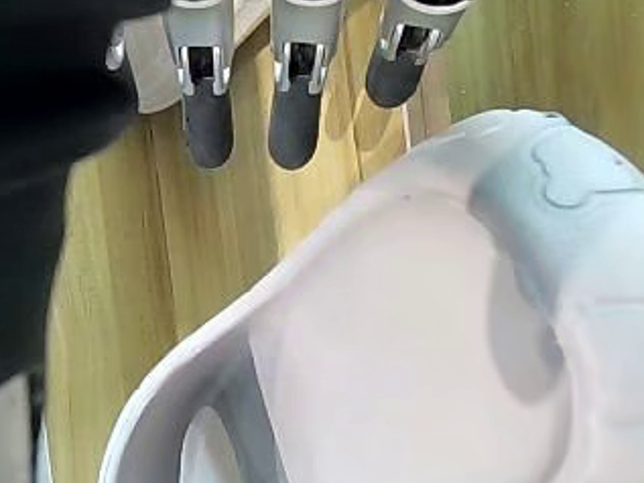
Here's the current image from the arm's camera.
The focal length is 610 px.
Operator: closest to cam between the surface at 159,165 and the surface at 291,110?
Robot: The surface at 291,110, it seems.
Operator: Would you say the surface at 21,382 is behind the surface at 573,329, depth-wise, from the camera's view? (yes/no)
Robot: no
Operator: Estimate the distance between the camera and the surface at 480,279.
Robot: The camera is 15.5 centimetres from the surface at 480,279.
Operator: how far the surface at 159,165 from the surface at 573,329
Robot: Best guess: 25.5 centimetres.
